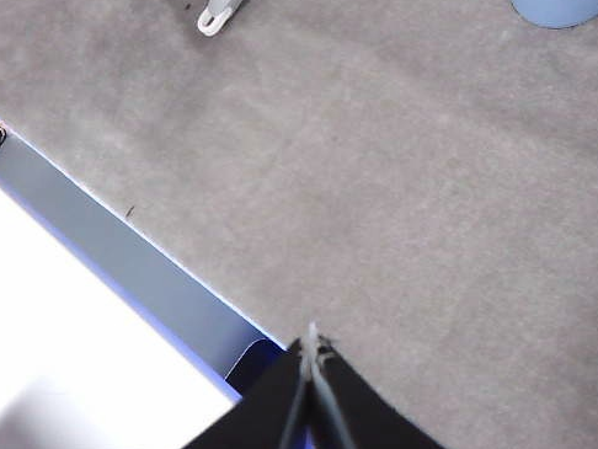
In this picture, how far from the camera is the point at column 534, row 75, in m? I'd estimate 0.307 m.
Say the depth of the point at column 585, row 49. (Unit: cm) The camera is 30.0 cm from the point at column 585, row 49.
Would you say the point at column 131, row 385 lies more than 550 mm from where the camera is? No.
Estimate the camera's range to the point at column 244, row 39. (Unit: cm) Approximately 38.9 cm.
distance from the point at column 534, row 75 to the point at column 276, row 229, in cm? 17.0 cm
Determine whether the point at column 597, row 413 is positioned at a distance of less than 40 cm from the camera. Yes.
